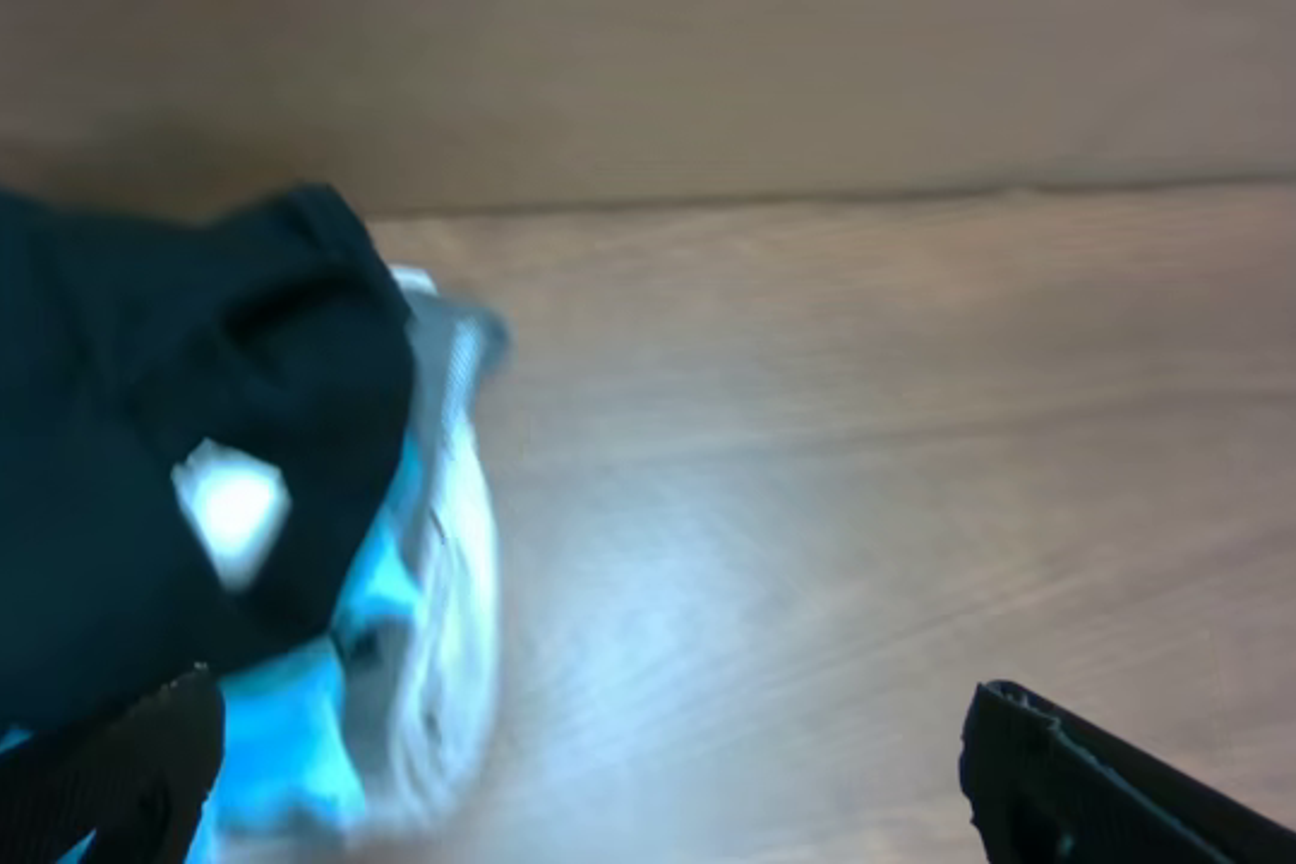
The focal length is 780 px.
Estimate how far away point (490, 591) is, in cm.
38.8
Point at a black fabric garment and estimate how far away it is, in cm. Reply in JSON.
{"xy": [58, 344], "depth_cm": 20.0}
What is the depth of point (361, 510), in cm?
25.5
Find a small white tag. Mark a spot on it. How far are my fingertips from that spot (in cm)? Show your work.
Where the fingertips would meet: pixel (590, 709), depth ≈ 9.5 cm
Small white tag: pixel (236, 500), depth ≈ 22.2 cm
Forward = object depth - fingertip depth = 22.2 - 9.5 = 12.7 cm
Right of the fingertips ≈ -10.3 cm
Down from the fingertips ≈ -1.5 cm
Total distance = √(forward² + right² + down²) = √(12.7² + (-10.3)² + (-1.5)²) = 16.4 cm
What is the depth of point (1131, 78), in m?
0.459
